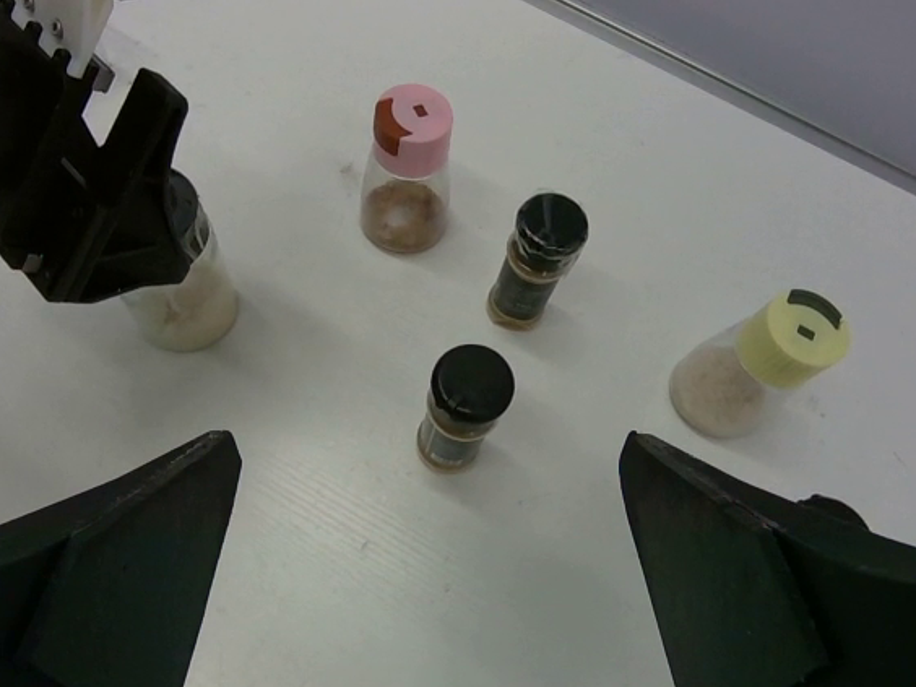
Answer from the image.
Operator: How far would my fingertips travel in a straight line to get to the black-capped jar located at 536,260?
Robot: 23.2 centimeters.
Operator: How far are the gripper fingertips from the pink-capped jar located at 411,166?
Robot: 26.8 centimeters.
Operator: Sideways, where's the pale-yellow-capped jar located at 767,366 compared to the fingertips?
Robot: Right 18.5 centimeters.
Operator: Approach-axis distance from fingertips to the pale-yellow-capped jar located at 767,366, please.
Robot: 14.1 centimeters.
